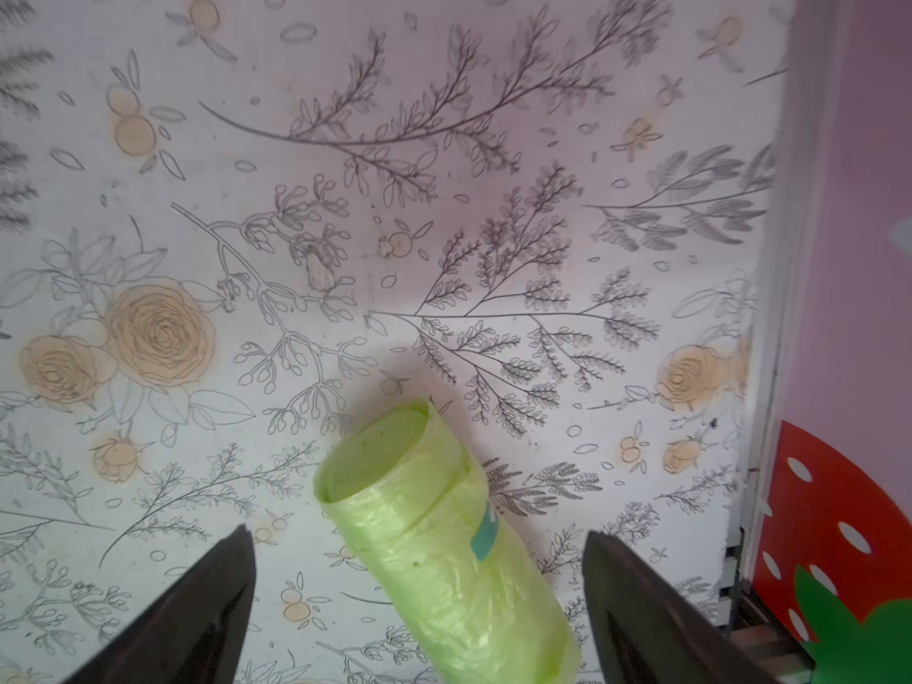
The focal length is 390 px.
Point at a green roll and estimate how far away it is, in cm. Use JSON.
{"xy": [400, 486], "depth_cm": 14.1}
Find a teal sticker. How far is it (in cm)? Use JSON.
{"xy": [482, 542], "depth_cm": 16.2}
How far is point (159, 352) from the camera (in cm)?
15.4
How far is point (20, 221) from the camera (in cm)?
13.6
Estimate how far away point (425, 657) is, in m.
0.218
